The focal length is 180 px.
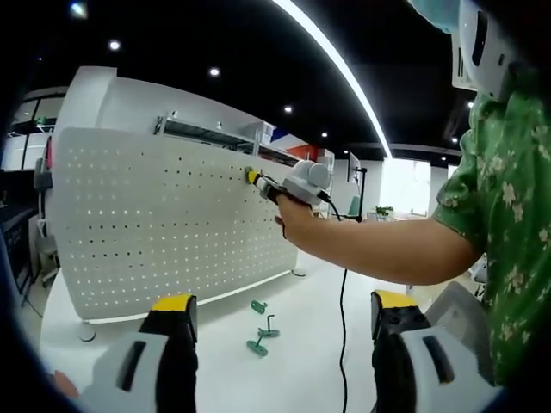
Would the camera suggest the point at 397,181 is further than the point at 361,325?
Yes

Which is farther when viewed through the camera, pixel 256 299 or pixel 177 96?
pixel 177 96

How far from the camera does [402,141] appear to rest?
3.928 meters

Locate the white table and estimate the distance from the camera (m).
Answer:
(301, 344), 0.289 m

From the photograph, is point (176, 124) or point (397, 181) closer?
point (176, 124)

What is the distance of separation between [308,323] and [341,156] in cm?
559.5

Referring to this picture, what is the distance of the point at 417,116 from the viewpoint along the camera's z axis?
100.24 inches

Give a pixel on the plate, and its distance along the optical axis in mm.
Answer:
[155,224], 282 mm

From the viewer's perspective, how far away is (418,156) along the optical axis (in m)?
4.141

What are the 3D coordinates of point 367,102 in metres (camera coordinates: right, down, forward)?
(1.286, -1.623, 2.150)

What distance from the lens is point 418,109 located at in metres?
2.288

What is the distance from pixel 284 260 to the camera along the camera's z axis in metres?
0.618

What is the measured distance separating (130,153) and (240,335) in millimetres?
402

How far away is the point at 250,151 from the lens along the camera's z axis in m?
3.185

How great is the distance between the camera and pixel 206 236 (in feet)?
1.233

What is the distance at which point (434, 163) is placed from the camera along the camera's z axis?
3.973m

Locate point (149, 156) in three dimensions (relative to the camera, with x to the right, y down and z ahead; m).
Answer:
(-0.237, -0.099, 0.253)

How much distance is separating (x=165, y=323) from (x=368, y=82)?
128.21 inches

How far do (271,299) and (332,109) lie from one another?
150.62 inches
